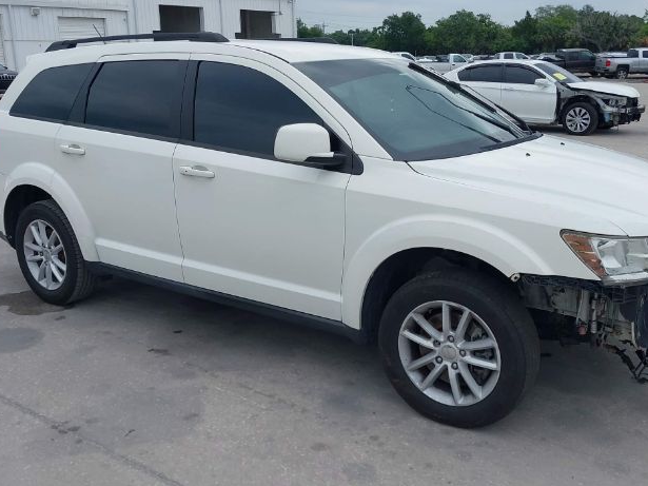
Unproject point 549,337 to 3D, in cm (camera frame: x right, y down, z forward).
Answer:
(115, 48, 370)

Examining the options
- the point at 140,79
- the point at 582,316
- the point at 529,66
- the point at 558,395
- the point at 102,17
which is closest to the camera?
the point at 582,316

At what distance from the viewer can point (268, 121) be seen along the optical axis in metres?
4.11

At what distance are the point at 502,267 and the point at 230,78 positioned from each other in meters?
2.00

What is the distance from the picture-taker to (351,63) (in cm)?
440

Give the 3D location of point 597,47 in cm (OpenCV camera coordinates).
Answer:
(2492, -1773, 6534)

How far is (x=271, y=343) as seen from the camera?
15.5 feet

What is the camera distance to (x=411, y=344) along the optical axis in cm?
371

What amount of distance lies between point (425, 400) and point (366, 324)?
493mm

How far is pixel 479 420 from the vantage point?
11.6ft

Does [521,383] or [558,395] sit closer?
[521,383]

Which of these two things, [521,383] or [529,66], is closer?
[521,383]

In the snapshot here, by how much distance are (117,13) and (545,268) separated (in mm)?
43992

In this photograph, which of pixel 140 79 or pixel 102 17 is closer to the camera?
pixel 140 79

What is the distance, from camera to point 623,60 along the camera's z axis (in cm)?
4054

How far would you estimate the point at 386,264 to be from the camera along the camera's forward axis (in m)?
3.69

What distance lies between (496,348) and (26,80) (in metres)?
3.99

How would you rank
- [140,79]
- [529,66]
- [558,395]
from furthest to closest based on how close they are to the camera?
[529,66] → [140,79] → [558,395]

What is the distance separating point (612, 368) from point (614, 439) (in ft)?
2.74

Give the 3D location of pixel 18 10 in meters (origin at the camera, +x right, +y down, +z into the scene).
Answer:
(-15.55, -11.86, 37.49)

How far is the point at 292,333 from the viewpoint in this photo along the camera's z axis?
487cm

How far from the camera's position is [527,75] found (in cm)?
1510

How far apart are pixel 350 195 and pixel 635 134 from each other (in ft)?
44.2
